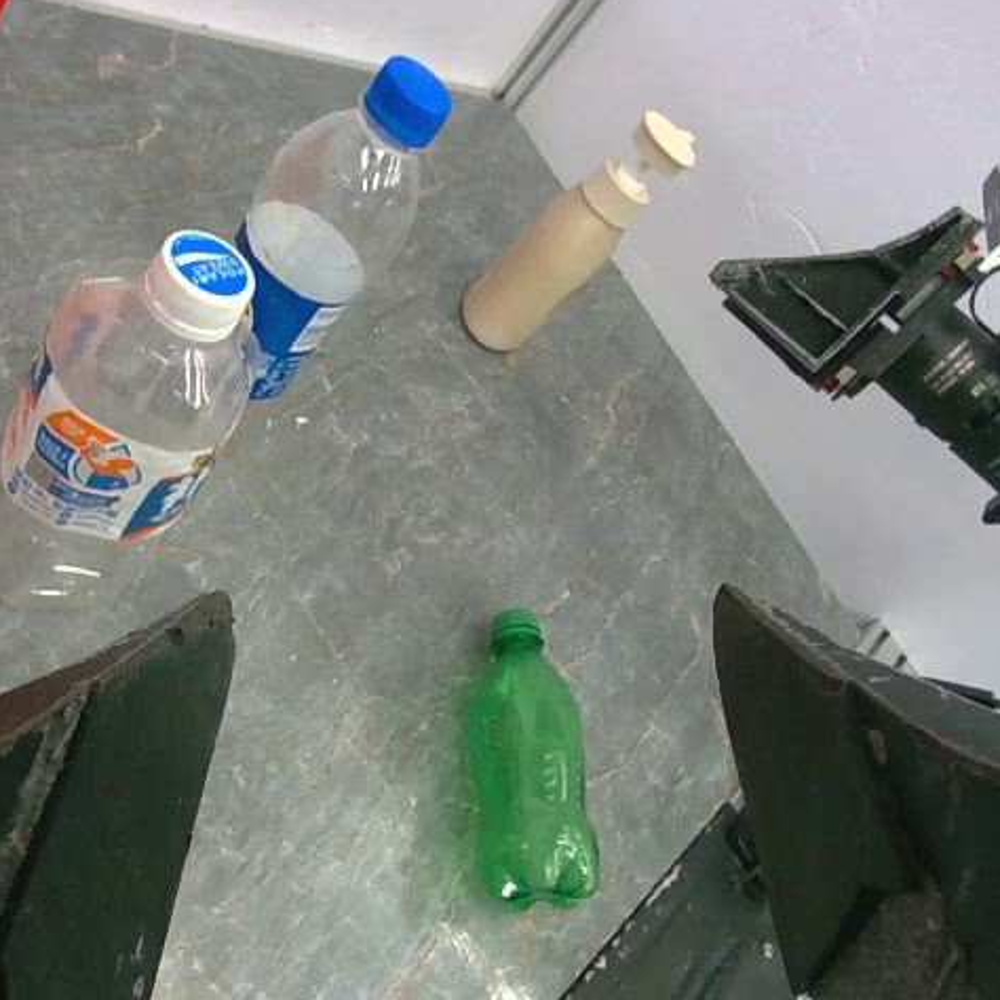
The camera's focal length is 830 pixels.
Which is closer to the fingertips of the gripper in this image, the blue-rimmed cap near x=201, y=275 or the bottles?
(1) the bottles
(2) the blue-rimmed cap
2
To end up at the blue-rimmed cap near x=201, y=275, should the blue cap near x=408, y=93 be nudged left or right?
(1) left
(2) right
1
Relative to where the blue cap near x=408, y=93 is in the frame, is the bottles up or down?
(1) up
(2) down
2
